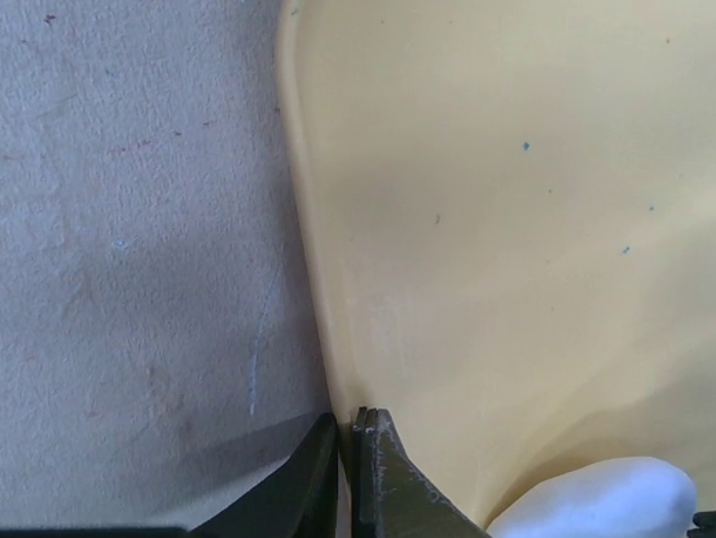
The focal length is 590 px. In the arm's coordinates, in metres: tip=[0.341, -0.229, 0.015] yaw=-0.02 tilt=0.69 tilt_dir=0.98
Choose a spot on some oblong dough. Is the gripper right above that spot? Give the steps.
Oblong dough: at (601, 502)
Going straight down, the gripper lands at: (352, 413)
Offset right in the image ≈ 0.085 m
Offset up in the image ≈ -0.045 m
Image right, in the arm's axes = (cos(yaw), sin(yaw)) = (cos(-0.02), sin(-0.02)) = (1.000, -0.020)
Image up, in the arm's axes = (-sin(yaw), cos(yaw)) = (0.020, 1.000)
Move = offset right × image right + offset up × image up = 0.085 × (1.000, -0.020) + (-0.045) × (0.020, 1.000) = (0.084, -0.047) m
Goal = tip + move = (0.341, -0.229) + (0.084, -0.047) = (0.425, -0.276) m
Distance to move = √(0.084² + (-0.047)²) = 0.096 m
Lined up (within 0.02 m)? 0.096 ≥ 0.02, so no
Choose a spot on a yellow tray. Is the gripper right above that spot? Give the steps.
Yellow tray: at (621, 193)
Going straight down, the gripper lands at: (352, 413)
Offset right in the image ≈ 0.082 m
Offset up in the image ≈ 0.054 m
Image right, in the arm's axes = (cos(yaw), sin(yaw)) = (cos(-0.02), sin(-0.02)) = (1.000, -0.020)
Image up, in the arm's axes = (-sin(yaw), cos(yaw)) = (0.020, 1.000)
Move = offset right × image right + offset up × image up = 0.082 × (1.000, -0.020) + 0.054 × (0.020, 1.000) = (0.083, 0.052) m
Goal = tip + move = (0.341, -0.229) + (0.083, 0.052) = (0.424, -0.177) m
Distance to move = √(0.083² + 0.052²) = 0.098 m
Lined up (within 0.02 m)? 0.098 ≥ 0.02, so no
